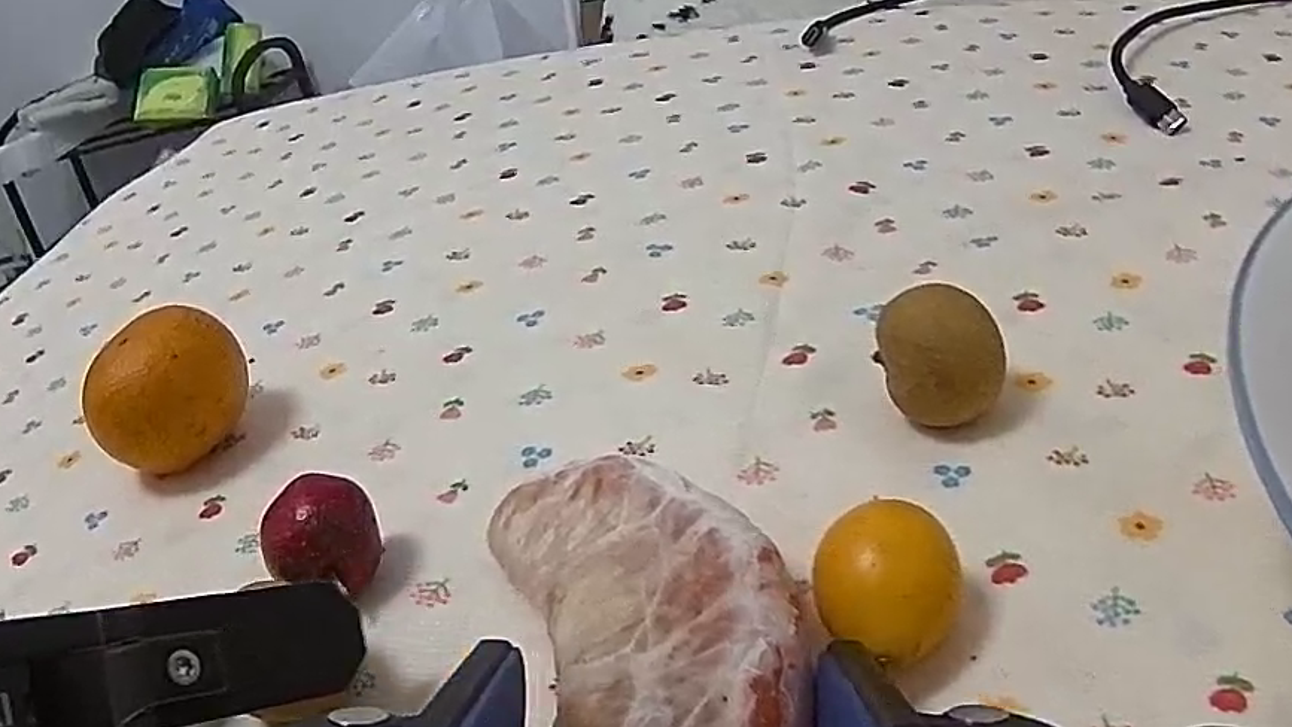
Which way does the kiwi slide in the picture if it's pulled toward the red fruit located at [319, 532], right or left?
Answer: left
If the red fruit located at [319, 532] should be pushed toward the kiwi, do the fingers go on its left or right side in the camera image?
Answer: left
Tearing strips off a print of this image starting at its top, which of the red fruit located at [319, 532] or the kiwi is torn away first?
Answer: the kiwi
With pixel rows counted downward from the top edge, which has the smaller row number, the kiwi or the red fruit located at [319, 532]?
Answer: the kiwi
